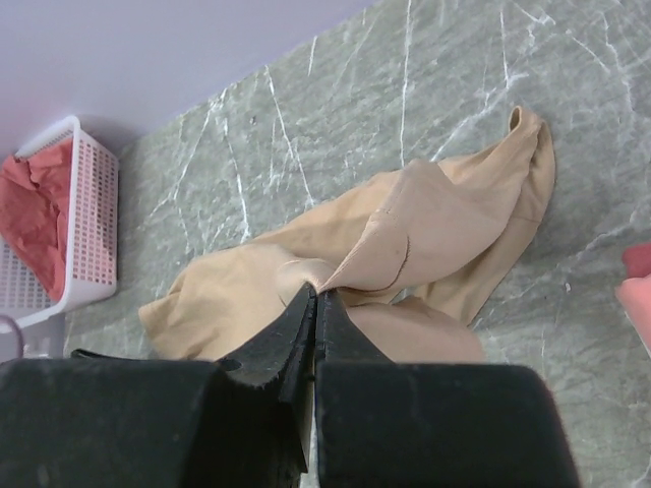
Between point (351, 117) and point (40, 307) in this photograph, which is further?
point (40, 307)

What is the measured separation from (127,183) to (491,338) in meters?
0.682

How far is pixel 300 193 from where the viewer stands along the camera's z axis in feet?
1.776

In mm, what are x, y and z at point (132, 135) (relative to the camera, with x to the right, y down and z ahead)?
(-385, -204, 762)

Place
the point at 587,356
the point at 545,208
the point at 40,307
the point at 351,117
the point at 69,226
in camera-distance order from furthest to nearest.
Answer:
the point at 40,307 → the point at 69,226 → the point at 351,117 → the point at 545,208 → the point at 587,356

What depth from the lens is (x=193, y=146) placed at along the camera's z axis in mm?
673

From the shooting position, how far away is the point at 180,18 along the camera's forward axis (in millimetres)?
534

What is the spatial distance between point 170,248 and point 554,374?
56.3cm

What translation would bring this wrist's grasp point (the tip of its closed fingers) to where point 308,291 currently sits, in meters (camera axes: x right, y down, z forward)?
(-0.003, -0.002, -0.017)

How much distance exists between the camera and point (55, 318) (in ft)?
2.593

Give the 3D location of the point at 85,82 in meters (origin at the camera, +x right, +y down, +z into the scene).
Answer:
(-0.390, -0.251, 0.624)

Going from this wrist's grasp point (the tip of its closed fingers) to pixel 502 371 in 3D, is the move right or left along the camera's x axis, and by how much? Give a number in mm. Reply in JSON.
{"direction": "right", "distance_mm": 20}

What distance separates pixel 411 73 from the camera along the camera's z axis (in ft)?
1.614

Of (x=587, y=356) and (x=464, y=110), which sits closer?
(x=587, y=356)

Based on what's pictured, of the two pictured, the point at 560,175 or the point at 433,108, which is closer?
the point at 560,175

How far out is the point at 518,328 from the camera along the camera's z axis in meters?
0.382

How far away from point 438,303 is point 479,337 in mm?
62

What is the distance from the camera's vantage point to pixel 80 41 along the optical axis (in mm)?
549

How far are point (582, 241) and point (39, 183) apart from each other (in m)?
0.905

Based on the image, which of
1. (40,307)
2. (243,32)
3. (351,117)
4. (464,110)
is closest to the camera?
(464,110)

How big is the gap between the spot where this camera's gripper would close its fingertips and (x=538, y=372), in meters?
0.309

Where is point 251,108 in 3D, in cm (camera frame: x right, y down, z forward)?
(-12.7, -20.7, 62.0)

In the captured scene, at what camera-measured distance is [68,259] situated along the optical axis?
0.608 metres

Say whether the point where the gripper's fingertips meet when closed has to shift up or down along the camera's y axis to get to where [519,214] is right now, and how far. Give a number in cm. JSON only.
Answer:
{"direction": "up", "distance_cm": 4.5}

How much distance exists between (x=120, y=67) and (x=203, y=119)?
0.458 feet

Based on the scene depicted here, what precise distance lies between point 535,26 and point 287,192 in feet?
1.148

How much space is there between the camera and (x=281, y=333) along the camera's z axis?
93mm
